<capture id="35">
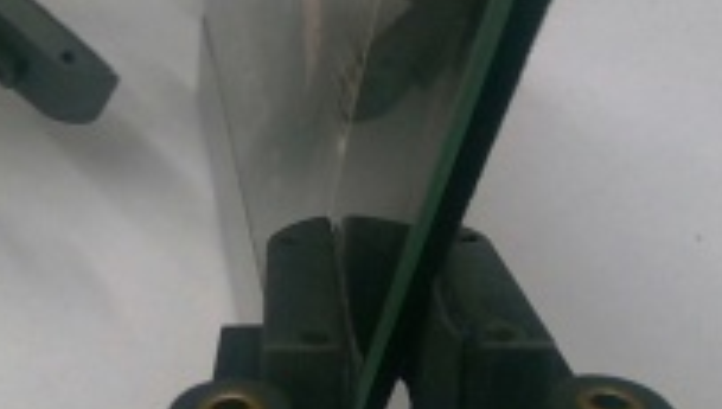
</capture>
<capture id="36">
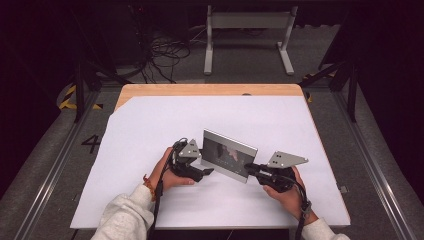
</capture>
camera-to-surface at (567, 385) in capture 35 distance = 7.3 cm.
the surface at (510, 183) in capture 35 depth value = 21.9 cm.
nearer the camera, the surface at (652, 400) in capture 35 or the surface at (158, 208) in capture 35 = The surface at (652, 400) in capture 35.
